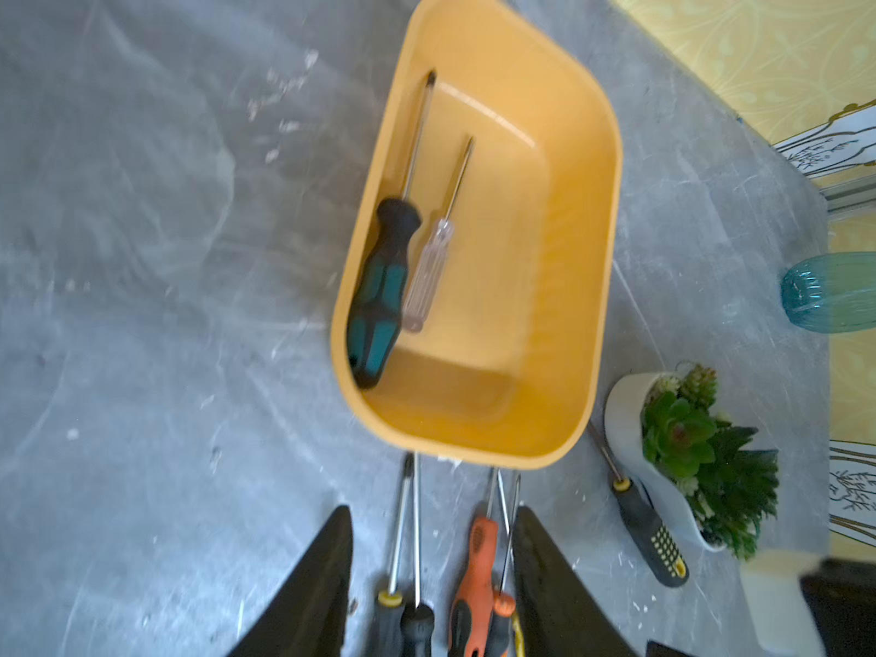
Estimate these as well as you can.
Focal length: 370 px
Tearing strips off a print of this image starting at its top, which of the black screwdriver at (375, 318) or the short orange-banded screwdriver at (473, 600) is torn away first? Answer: the black screwdriver
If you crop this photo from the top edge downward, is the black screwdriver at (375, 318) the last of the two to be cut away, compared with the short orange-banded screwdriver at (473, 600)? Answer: no
